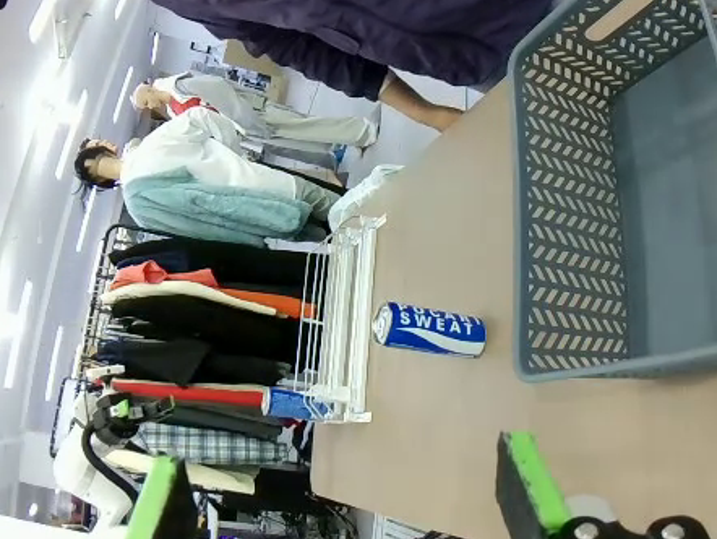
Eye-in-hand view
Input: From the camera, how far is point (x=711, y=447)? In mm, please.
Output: 382 mm.
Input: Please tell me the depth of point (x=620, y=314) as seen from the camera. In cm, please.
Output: The camera is 49.3 cm from point (x=620, y=314).
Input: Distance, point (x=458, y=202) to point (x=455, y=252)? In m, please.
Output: Estimated: 0.077 m.
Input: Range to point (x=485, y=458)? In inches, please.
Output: About 26.5 in.
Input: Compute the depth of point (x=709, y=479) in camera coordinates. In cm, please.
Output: 37.5 cm or so.
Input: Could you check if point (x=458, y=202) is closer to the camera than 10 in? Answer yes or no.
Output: no
